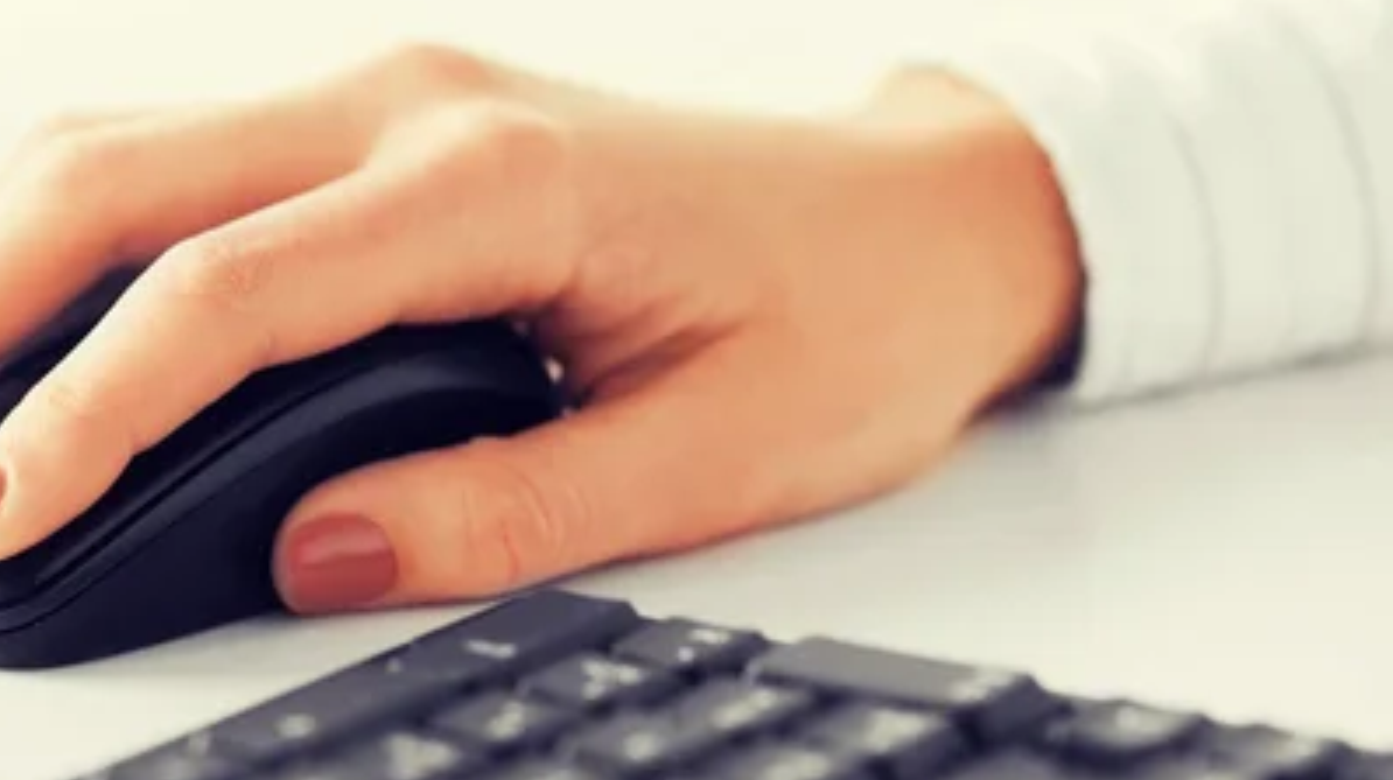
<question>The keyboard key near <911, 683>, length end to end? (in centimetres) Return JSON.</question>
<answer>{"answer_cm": 3.4}</answer>
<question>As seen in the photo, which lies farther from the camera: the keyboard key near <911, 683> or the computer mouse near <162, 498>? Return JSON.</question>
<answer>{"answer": "computer mouse"}</answer>
